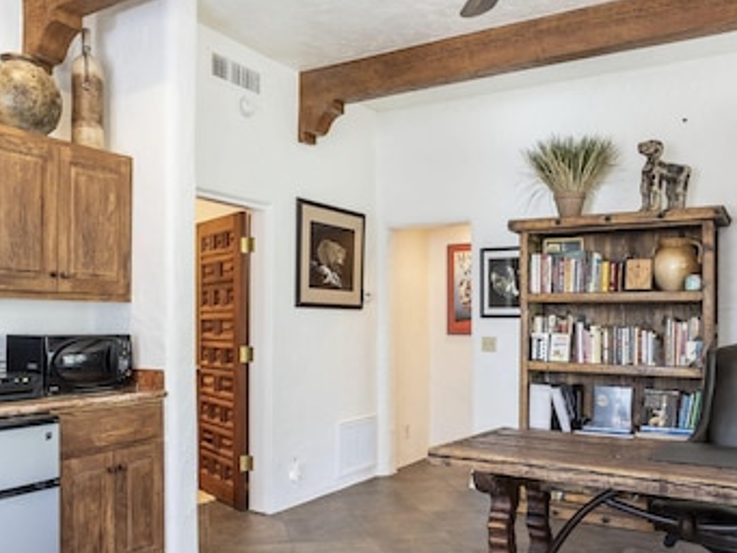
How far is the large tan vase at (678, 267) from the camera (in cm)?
407.4
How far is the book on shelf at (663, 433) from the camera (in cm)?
418.8
